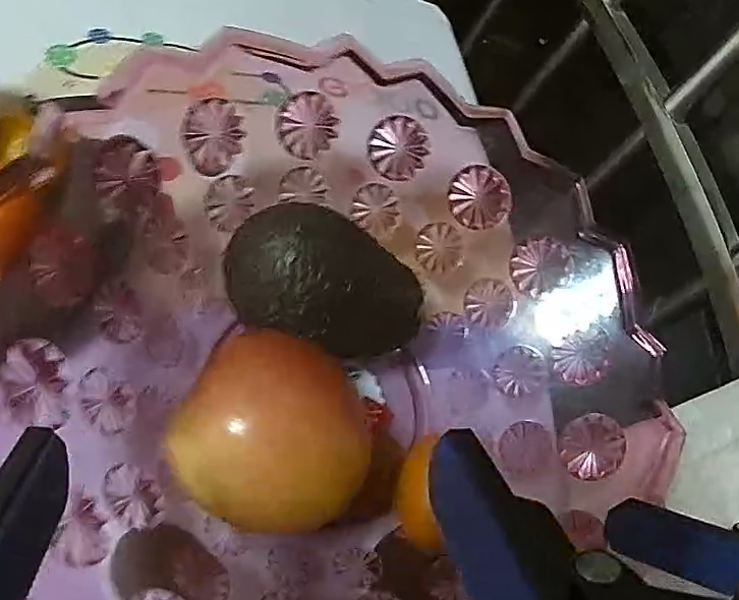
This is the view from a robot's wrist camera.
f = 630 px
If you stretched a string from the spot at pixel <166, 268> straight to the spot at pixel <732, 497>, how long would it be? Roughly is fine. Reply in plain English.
As the crow flies, the spot at pixel <166, 268> to the spot at pixel <732, 497> is 236 mm.
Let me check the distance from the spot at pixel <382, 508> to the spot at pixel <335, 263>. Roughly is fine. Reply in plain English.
Measured in 3D, the distance from the spot at pixel <382, 508> to the spot at pixel <335, 263> is 101 mm.
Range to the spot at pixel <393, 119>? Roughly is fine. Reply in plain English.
The range from the camera to the spot at pixel <393, 119> is 274 mm.
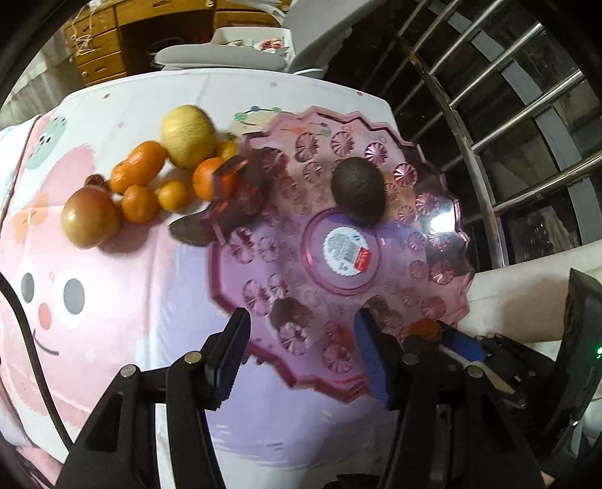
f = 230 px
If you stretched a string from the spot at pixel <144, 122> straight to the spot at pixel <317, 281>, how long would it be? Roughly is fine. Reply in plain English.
As the crow flies, the spot at pixel <144, 122> to the spot at pixel <317, 281> is 308 mm.
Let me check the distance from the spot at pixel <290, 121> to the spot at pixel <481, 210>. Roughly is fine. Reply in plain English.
Measured in 3D, the distance from the spot at pixel <290, 121> to the spot at pixel <481, 210> is 328 mm.
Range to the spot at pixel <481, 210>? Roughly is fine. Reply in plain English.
The range from the camera to the spot at pixel <481, 210> is 292 mm.
